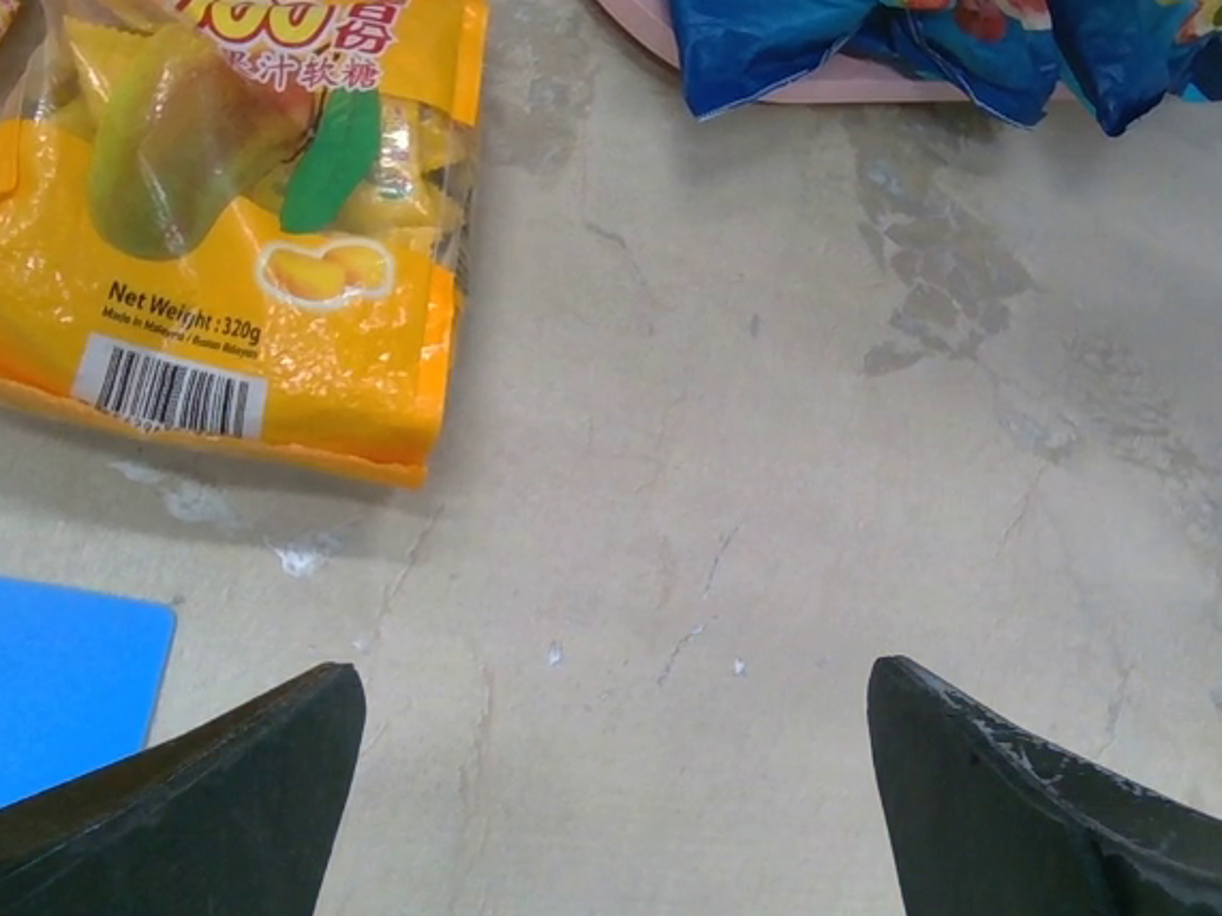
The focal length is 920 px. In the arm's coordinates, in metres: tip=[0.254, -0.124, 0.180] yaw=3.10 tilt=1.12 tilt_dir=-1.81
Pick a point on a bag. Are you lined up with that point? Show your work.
Bag: at (187, 268)
Spot straight below the gripper: (438, 717)
Offset right in the picture ≈ -0.082 m
Offset up in the picture ≈ 0.108 m
Picture right, in the arm's axes = (cos(yaw), sin(yaw)) = (cos(3.10), sin(3.10)) = (-0.999, 0.042)
Picture up, in the arm's axes = (-sin(yaw), cos(yaw)) = (-0.042, -0.999)
Move = offset right × picture right + offset up × picture up = -0.082 × (-0.999, 0.042) + 0.108 × (-0.042, -0.999) = (0.077, -0.111) m
Goal = tip + move = (0.254, -0.124) + (0.077, -0.111) = (0.331, -0.235) m
Distance to move = √(0.077² + (-0.111)²) = 0.135 m
Lined up (within 0.02 m)? 0.135 ≥ 0.02, so no
